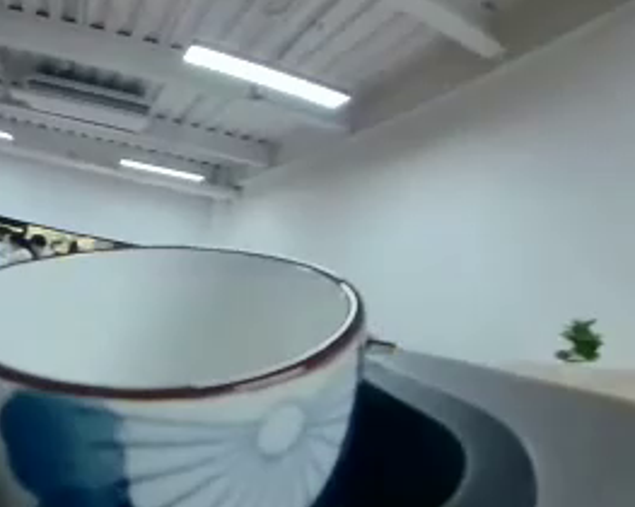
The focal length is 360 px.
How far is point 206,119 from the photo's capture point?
13.873ft

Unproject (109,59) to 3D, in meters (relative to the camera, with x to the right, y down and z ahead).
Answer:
(-1.541, -1.521, 2.276)

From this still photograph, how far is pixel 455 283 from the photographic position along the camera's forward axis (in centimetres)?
280.2

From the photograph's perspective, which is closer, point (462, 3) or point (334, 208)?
point (462, 3)

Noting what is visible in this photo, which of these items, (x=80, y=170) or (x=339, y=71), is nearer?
(x=339, y=71)

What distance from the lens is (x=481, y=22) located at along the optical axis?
2.213 m

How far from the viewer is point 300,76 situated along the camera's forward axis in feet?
7.265

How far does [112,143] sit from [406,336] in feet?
14.244

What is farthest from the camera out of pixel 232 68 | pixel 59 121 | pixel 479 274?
pixel 59 121

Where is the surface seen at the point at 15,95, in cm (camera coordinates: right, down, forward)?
(-293.8, -152.9, 256.8)

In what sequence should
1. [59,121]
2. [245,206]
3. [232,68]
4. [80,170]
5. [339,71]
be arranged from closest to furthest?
[232,68]
[339,71]
[59,121]
[80,170]
[245,206]

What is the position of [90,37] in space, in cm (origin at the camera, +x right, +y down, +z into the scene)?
(-168.1, -170.0, 215.7)

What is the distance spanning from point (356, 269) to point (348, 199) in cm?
67.5

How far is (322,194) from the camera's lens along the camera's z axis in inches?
160.80

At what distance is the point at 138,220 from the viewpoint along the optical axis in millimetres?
4987

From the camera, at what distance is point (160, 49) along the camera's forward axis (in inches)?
99.22

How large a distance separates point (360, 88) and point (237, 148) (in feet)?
6.571

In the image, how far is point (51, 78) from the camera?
259.9cm

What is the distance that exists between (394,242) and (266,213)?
2.182 meters

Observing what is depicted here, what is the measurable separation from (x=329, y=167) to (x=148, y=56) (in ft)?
7.314

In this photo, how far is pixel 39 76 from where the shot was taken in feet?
8.297

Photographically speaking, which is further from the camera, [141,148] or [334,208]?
[141,148]

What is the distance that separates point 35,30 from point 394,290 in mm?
3609
